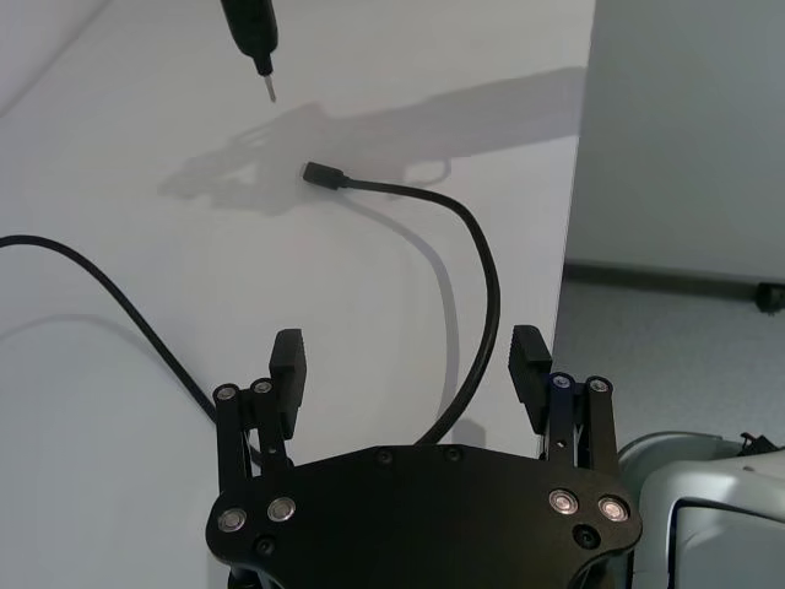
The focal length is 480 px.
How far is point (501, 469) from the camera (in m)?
0.112
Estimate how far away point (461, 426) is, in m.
0.225
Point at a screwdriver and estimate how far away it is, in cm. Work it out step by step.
Pixel: (252, 39)
Opposite edges: (243, 53), (278, 41)
Apparent size = √((278 - 243)² + (53 - 41)²) = 37 px
Real size ≈ 2.2 cm
Depth = focal length × real size / apparent size = 480 × 2.2 / 37 = 28.5 cm
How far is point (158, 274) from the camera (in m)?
0.300
